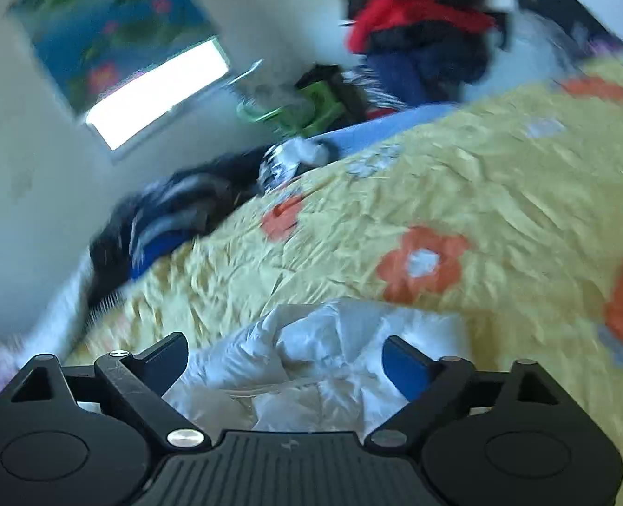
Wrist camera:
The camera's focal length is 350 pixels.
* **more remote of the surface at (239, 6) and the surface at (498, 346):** the surface at (239, 6)
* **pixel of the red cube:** can't see any red cube
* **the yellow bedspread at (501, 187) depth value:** 0.34 metres
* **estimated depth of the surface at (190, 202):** 0.77 metres
